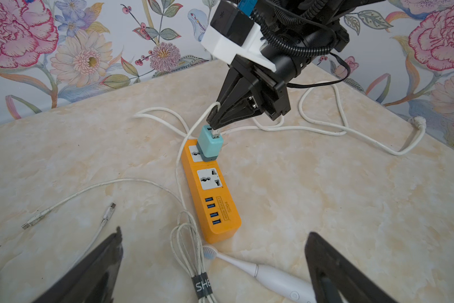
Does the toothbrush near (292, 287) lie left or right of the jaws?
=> right
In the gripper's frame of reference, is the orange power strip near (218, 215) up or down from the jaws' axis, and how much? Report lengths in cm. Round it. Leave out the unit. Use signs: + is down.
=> 12
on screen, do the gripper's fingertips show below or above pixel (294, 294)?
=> above
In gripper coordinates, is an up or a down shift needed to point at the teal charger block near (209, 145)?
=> down
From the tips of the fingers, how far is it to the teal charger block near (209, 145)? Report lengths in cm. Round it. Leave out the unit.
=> 21
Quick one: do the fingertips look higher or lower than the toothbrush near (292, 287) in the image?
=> higher
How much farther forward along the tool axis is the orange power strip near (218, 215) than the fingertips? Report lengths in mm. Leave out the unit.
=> 127
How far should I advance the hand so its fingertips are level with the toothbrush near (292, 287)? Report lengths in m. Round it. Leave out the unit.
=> 0.07
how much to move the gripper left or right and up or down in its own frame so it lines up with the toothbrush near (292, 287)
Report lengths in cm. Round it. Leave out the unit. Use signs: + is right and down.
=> (10, 18)
